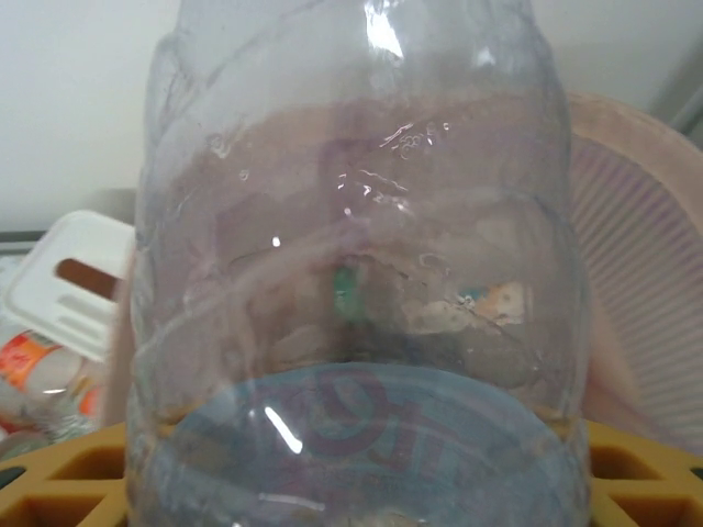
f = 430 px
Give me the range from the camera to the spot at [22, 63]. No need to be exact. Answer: around 34 centimetres
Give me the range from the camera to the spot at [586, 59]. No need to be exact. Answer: around 35 centimetres
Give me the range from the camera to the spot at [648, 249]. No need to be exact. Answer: around 21 centimetres
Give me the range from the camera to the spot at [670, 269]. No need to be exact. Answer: around 20 centimetres
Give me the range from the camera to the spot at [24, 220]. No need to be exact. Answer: around 54 centimetres
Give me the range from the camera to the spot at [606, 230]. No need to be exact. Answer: around 24 centimetres
